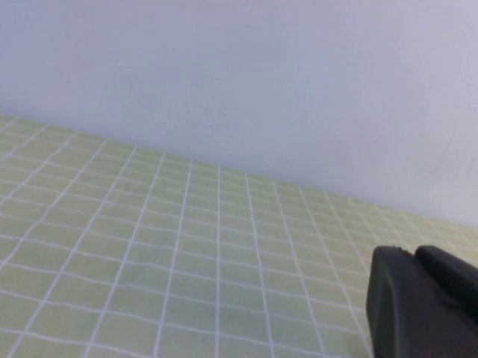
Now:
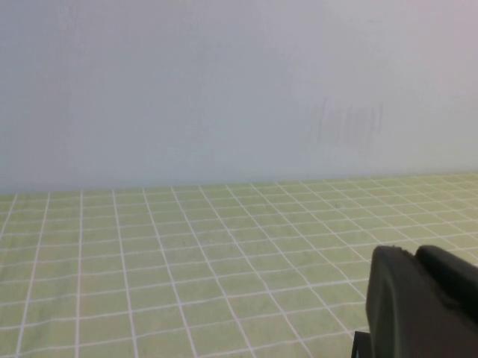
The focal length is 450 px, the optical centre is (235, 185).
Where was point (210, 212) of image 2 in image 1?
[305, 213]
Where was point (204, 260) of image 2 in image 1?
[292, 256]
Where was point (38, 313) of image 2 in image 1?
[140, 254]
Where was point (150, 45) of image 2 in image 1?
[296, 41]
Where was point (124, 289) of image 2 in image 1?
[216, 258]
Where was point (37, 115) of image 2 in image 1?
[176, 81]
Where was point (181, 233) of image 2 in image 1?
[275, 224]
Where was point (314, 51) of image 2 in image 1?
[456, 85]
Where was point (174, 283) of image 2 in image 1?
[261, 267]
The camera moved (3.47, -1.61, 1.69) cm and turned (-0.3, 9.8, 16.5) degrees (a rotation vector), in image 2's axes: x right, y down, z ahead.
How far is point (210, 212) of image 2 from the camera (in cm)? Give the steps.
Same point in image 1: (305, 213)
Lens distortion: small
Without the rotation = (305, 213) rotated by (0.3, -9.8, -16.5) degrees = (233, 200)
Parallax in x = 233 - 210 = 23 px
Pixels from centre = 233 - 235 = -2 px
Depth = (focal length · move right - pixels from centre · move ahead) / parallax = (450 · 3.47 - (-2) · 1.69) / 23 = (1561.5 - (-3.38)) / 23 = 1564.88 / 23 = 68.0 cm
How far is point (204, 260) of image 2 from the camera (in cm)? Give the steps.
Same point in image 1: (292, 256)
Lens distortion: small
Without the rotation = (292, 256) rotated by (0.3, -9.8, -16.5) degrees = (233, 245)
Parallax in x = 233 - 204 = 29 px
Pixels from centre = 233 - 235 = -2 px
Depth = (focal length · move right - pixels from centre · move ahead) / parallax = (450 · 3.47 - (-2) · 1.69) / 29 = (1561.5 - (-3.38)) / 29 = 1564.88 / 29 = 54.0 cm
